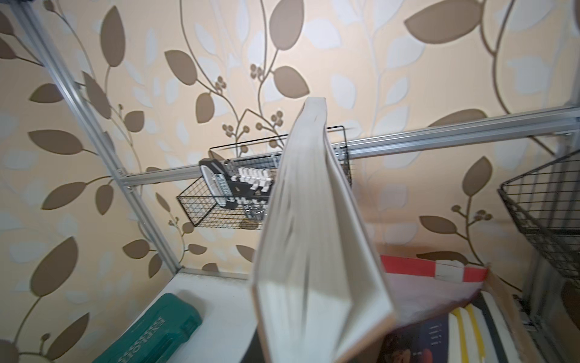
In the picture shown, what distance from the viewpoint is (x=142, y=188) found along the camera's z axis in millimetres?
798

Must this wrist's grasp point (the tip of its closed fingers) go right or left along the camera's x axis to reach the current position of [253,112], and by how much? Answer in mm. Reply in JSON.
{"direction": "left", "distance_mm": 106}

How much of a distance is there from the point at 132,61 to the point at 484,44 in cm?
80.2

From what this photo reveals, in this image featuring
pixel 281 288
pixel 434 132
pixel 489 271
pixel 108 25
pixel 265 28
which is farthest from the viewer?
pixel 108 25

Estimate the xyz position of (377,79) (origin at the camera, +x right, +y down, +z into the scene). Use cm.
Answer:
(16.1, -18.0, 39.8)

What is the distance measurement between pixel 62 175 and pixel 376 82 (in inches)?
36.78

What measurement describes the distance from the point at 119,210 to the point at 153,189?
0.456 feet

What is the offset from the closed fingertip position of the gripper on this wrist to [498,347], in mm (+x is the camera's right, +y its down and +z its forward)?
(273, 162, 177)

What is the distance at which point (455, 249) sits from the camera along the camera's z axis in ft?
1.610

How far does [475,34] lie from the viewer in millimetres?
327

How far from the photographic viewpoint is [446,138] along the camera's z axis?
0.382m

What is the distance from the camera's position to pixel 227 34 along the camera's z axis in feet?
1.480

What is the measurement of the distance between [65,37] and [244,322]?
96.5 centimetres

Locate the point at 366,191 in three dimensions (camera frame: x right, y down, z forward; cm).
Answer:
(17.9, 3.2, 50.6)

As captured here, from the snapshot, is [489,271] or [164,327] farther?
[164,327]

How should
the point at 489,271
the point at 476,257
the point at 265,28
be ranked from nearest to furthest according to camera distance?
1. the point at 489,271
2. the point at 265,28
3. the point at 476,257

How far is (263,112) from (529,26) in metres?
0.479

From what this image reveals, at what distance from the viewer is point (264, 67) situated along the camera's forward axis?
0.457m

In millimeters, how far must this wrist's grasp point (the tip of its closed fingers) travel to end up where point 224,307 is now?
745

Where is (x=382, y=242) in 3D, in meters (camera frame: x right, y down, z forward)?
(0.238, 0.163, 0.550)

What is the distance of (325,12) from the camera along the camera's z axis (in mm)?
379

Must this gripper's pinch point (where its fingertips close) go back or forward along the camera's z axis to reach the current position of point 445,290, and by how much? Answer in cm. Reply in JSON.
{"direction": "forward", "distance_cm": 26.3}

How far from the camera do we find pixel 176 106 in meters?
0.582

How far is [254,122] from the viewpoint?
526 mm

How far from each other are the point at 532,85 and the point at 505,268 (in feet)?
1.233

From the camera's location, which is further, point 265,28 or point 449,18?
point 265,28

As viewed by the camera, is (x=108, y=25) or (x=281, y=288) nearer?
(x=281, y=288)
